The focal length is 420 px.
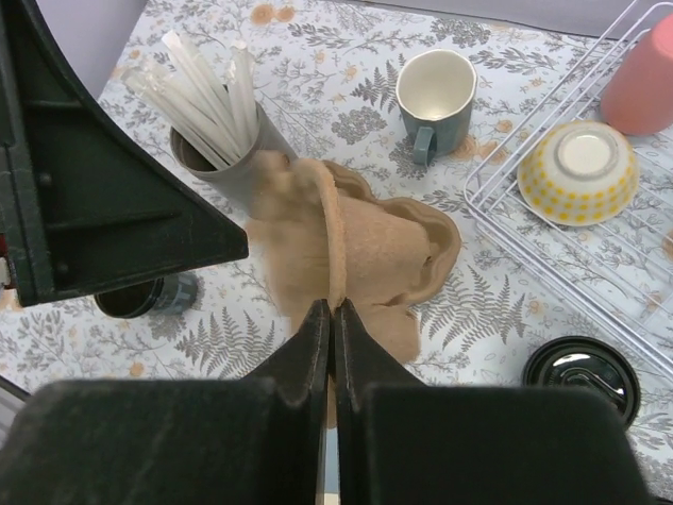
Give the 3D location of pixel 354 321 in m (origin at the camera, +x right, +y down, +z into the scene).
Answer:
(0.005, 0.020, 0.120)

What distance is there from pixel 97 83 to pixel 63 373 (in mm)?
495

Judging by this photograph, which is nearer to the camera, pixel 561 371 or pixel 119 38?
pixel 561 371

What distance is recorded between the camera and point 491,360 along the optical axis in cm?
45.8

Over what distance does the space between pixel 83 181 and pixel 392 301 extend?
0.13m

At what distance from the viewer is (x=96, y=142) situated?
0.15 metres

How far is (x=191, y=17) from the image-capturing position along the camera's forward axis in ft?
2.29

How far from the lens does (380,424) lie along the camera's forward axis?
1.34 inches

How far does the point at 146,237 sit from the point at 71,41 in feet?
2.36

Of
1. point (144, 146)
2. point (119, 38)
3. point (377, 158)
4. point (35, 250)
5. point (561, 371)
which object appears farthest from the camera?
point (119, 38)

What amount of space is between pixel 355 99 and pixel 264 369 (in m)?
0.55

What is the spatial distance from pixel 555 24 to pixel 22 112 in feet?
2.02

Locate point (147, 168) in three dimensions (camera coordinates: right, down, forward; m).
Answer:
(-0.072, -0.032, 0.158)

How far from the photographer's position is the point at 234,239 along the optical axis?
18.2 cm

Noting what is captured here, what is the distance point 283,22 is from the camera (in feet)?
2.12

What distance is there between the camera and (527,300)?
464 mm

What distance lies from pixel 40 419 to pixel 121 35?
2.973 feet

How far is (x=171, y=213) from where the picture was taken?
16.4cm

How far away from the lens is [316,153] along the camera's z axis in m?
0.57

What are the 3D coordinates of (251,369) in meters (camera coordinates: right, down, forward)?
(-0.107, 0.148, 0.526)

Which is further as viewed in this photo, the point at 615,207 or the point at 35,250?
the point at 615,207

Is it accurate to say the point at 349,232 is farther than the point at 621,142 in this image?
No

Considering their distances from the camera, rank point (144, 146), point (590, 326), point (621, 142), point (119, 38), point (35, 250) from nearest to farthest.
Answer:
point (35, 250)
point (621, 142)
point (590, 326)
point (144, 146)
point (119, 38)
